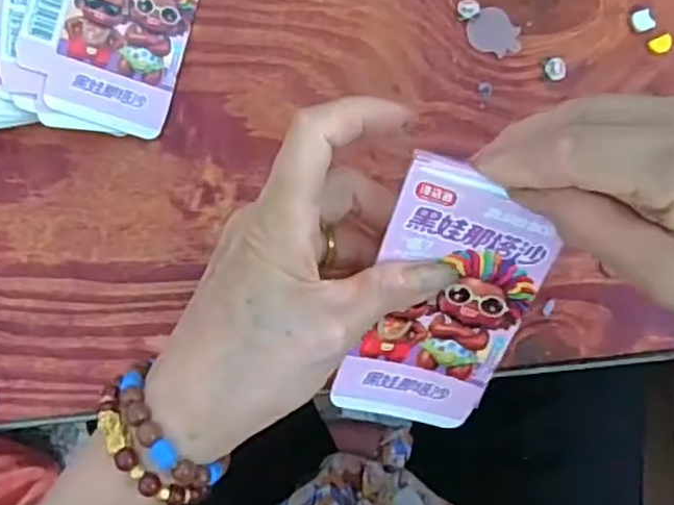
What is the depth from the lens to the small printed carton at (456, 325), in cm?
28.6
